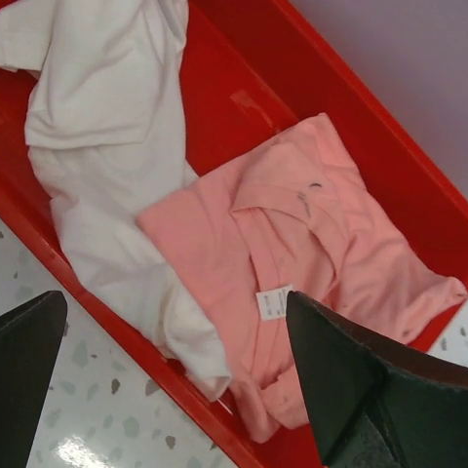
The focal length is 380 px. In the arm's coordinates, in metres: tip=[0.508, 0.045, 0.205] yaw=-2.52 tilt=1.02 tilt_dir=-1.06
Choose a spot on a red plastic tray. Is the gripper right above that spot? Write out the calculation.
Red plastic tray: pixel (259, 70)
Spot straight below the gripper: (151, 301)
Error right in the picture: about 0.108 m
Error up in the picture: about 0.225 m
Picture right, in the arm's axes = (cos(yaw), sin(yaw)) = (cos(-2.52), sin(-2.52)) = (-0.813, -0.582)
Picture up, in the arm's axes = (-sin(yaw), cos(yaw)) = (0.582, -0.813)
Move = error right * picture right + error up * picture up = 0.108 * (-0.813, -0.582) + 0.225 * (0.582, -0.813) = (0.043, -0.246) m
Target = tip + move = (0.508, 0.045) + (0.043, -0.246) = (0.551, -0.201) m
Distance to move = sqrt(0.043^2 + (-0.246)^2) = 0.250 m
Lined up (within 0.02 m)? 0.250 >= 0.02, so no
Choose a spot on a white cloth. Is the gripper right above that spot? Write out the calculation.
White cloth: pixel (105, 126)
Spot straight below the gripper: (151, 301)
Error right in the picture: about -0.036 m
Error up in the picture: about 0.139 m
Picture right, in the arm's axes = (cos(yaw), sin(yaw)) = (cos(-2.52), sin(-2.52)) = (-0.813, -0.582)
Picture up, in the arm's axes = (-sin(yaw), cos(yaw)) = (0.582, -0.813)
Move = error right * picture right + error up * picture up = -0.036 * (-0.813, -0.582) + 0.139 * (0.582, -0.813) = (0.110, -0.092) m
Target = tip + move = (0.508, 0.045) + (0.110, -0.092) = (0.618, -0.047) m
Distance to move = sqrt(0.110^2 + (-0.092)^2) = 0.143 m
Lined up (within 0.02 m)? 0.143 >= 0.02, so no
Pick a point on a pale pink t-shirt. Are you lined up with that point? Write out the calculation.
Pale pink t-shirt: pixel (285, 214)
Spot straight below the gripper: (151, 301)
Error right in the picture: about 0.118 m
Error up in the picture: about 0.074 m
Picture right, in the arm's axes = (cos(yaw), sin(yaw)) = (cos(-2.52), sin(-2.52)) = (-0.813, -0.582)
Picture up, in the arm's axes = (-sin(yaw), cos(yaw)) = (0.582, -0.813)
Move = error right * picture right + error up * picture up = 0.118 * (-0.813, -0.582) + 0.074 * (0.582, -0.813) = (-0.053, -0.129) m
Target = tip + move = (0.508, 0.045) + (-0.053, -0.129) = (0.455, -0.084) m
Distance to move = sqrt((-0.053)^2 + (-0.129)^2) = 0.139 m
Lined up (within 0.02 m)? 0.139 >= 0.02, so no
